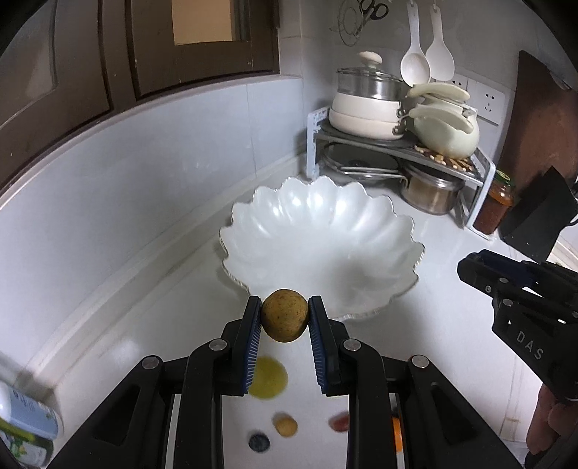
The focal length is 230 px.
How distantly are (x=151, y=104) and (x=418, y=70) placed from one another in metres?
0.499

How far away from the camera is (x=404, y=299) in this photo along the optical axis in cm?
28.9

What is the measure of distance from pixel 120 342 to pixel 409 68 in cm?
71.7

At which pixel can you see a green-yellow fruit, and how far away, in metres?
(267,377), 0.186 metres

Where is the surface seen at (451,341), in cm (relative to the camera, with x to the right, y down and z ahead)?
(22.7, 14.4, 22.9)

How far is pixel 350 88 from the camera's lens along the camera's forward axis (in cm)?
37.6

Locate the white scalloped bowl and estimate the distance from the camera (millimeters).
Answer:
(320, 230), 390 millimeters

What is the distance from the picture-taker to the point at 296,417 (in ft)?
0.598

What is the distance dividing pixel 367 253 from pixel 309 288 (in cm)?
11.6

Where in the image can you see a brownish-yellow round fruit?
[284, 319]

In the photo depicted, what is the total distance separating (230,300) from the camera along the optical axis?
0.980 ft

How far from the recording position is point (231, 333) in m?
0.082

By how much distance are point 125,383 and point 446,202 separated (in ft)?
1.819

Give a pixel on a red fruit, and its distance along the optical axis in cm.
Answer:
[339,423], 16.7 cm

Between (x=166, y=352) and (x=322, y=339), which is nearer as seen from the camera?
(x=322, y=339)

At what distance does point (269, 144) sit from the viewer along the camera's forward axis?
0.450 m

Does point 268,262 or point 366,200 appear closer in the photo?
point 268,262

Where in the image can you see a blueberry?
(258, 442)

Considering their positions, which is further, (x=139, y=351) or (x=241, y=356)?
(x=139, y=351)

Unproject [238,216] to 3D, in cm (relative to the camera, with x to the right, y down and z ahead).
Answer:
(-7.7, -2.7, 33.7)

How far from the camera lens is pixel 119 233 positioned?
249mm

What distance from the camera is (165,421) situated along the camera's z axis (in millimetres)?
39

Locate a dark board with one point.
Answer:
(538, 223)
